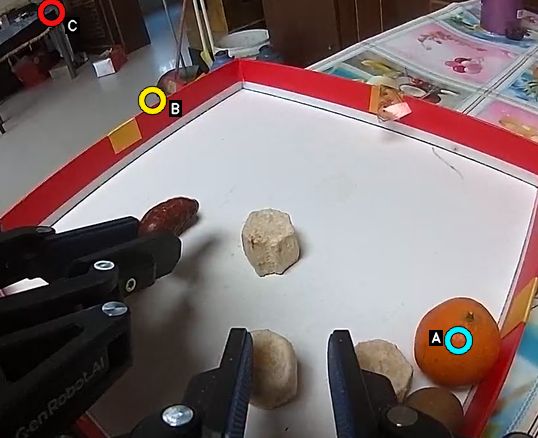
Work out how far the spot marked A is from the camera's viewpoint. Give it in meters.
0.119m.
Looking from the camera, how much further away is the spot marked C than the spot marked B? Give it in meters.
0.518m.
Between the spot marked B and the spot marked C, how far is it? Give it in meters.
1.760m.
